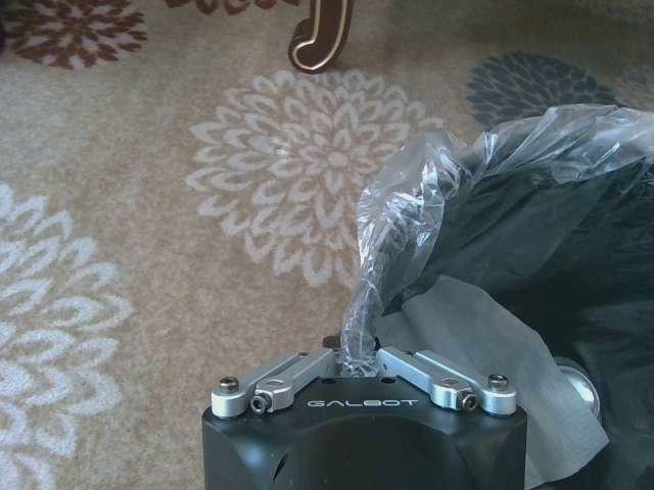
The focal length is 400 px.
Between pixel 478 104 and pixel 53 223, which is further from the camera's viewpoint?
pixel 478 104

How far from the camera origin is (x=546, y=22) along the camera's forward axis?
3.109ft

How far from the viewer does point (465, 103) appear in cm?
75.6

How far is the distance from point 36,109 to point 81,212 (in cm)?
20.0

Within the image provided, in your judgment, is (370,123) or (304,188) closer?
(304,188)

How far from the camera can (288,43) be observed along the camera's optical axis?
2.466 ft

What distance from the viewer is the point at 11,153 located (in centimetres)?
54.3

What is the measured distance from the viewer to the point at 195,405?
0.437 metres

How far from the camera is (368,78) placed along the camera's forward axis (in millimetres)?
745

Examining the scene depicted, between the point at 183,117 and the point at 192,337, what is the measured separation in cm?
35.2

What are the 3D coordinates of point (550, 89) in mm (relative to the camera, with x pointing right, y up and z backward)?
(457, 335, -824)

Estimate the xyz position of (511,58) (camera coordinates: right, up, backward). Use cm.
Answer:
(38.9, 41.2, -85.3)

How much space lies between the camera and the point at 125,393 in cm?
43.1

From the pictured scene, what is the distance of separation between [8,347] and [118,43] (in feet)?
1.701

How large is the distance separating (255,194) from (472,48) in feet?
1.964

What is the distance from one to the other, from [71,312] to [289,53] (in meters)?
0.535

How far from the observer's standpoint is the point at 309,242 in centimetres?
55.8

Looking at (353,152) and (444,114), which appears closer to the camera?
(353,152)

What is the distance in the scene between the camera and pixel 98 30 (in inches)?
26.92

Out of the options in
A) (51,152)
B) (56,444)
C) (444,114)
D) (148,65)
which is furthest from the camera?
(444,114)

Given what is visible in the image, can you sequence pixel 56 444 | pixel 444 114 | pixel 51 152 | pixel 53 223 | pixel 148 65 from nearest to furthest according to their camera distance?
1. pixel 56 444
2. pixel 53 223
3. pixel 51 152
4. pixel 148 65
5. pixel 444 114

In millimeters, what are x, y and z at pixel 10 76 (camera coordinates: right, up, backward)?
(-482, 265, -604)

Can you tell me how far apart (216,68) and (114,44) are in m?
0.172
